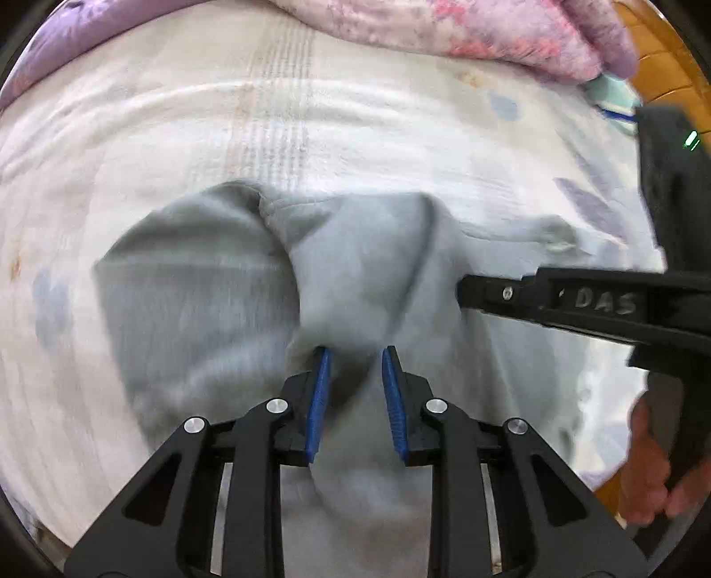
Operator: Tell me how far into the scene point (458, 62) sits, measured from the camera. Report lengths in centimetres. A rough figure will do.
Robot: 26
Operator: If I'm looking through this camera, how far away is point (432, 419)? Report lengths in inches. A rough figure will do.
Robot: 3
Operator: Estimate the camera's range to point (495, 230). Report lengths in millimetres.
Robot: 218
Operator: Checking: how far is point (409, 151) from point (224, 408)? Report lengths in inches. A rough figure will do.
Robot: 10
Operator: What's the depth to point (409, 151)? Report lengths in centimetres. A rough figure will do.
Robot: 22
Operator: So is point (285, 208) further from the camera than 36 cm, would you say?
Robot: no
